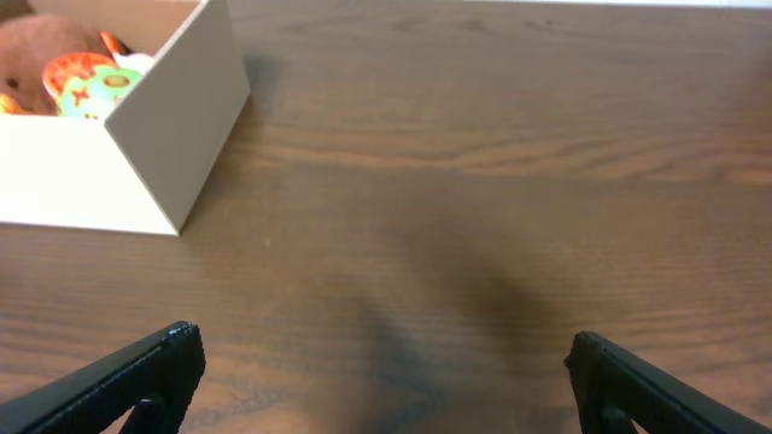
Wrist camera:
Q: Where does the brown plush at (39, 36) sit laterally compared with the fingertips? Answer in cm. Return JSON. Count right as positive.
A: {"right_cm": -26.2}
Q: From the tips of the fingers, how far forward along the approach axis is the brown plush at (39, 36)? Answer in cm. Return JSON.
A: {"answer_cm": 25.0}
